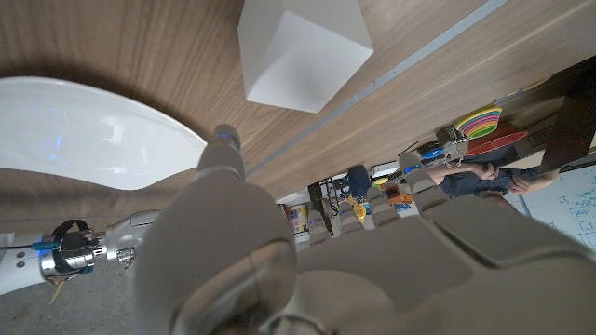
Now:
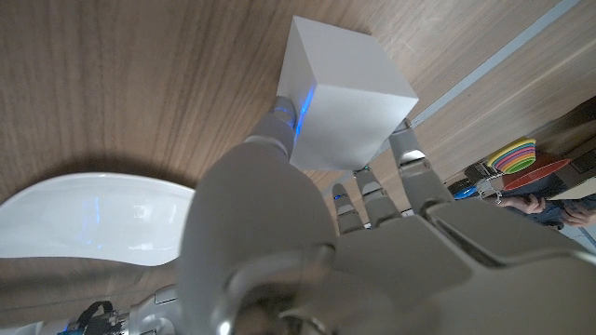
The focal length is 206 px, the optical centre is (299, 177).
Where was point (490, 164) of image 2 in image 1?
[458, 127]
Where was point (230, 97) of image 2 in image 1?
[201, 11]
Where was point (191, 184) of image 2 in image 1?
[163, 109]
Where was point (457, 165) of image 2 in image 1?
[429, 124]
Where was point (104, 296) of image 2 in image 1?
[79, 217]
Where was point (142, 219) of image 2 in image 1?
[112, 138]
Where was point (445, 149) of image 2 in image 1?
[419, 106]
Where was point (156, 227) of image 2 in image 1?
[128, 150]
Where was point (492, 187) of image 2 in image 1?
[457, 151]
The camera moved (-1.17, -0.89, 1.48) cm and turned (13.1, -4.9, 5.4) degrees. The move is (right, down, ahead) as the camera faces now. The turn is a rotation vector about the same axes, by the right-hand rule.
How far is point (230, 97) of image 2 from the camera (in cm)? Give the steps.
Same point in image 1: (201, 11)
Lens distortion: small, but non-square pixels can throw off triangulation
Estimated depth ≈ 16.7 cm
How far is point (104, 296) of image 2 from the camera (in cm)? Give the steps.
Same point in image 1: (79, 217)
Lens distortion: small, but non-square pixels can throw off triangulation
Estimated depth ≈ 51.2 cm
